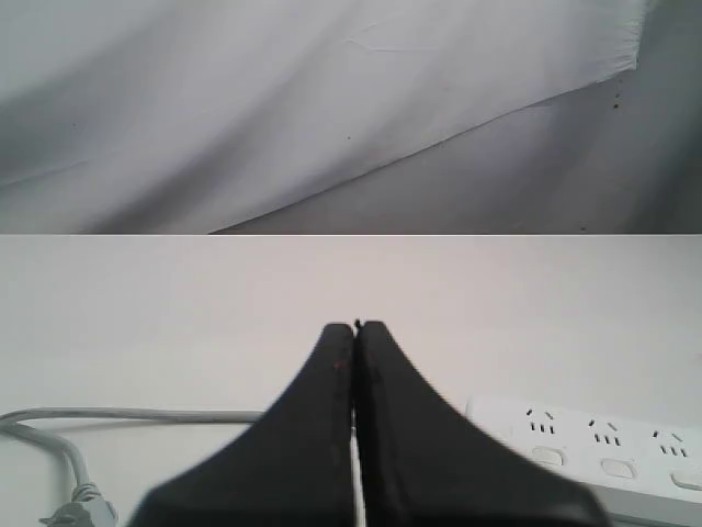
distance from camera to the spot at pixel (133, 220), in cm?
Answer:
82 centimeters from the camera.
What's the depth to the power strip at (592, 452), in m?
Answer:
I'd estimate 0.35 meters.
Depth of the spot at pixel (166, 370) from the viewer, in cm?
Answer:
Its depth is about 43 centimeters.
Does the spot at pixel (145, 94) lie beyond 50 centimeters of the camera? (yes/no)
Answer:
Yes
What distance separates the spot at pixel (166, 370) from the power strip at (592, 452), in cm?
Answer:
Approximately 32 centimeters.
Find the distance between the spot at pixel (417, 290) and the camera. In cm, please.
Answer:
Approximately 58 centimeters.
